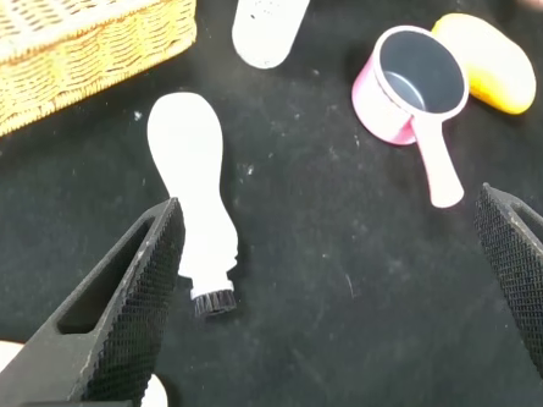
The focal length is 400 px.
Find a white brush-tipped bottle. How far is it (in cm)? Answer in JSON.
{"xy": [189, 159], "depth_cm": 25.9}
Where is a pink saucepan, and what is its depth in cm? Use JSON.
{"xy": [409, 80], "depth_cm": 36.0}
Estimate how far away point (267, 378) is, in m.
0.26
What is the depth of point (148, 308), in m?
0.09
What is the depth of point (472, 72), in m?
0.37
